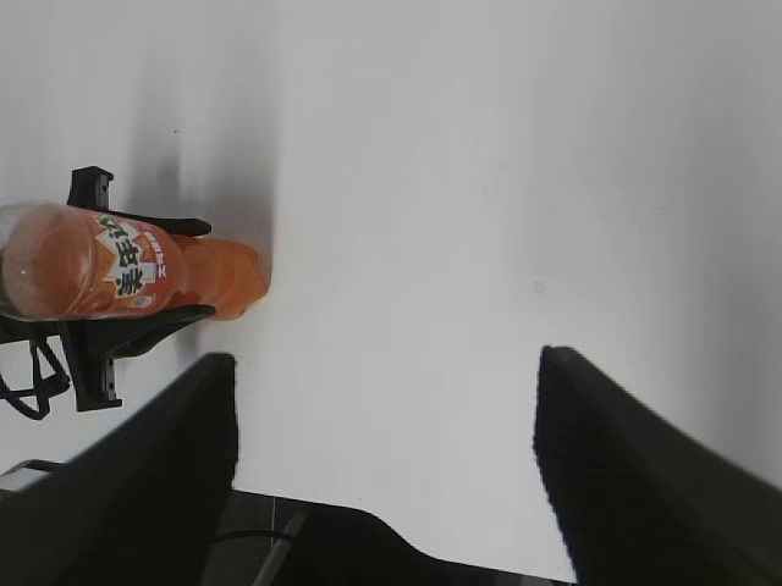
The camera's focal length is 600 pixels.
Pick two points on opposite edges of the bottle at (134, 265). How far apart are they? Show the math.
Physical size ≈ 5.6 cm
Endpoints: (134, 220), (134, 316)
Size in the image = 316 - 220 = 96 px
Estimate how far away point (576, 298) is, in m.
0.39
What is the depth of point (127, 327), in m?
0.38
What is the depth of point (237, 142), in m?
0.48
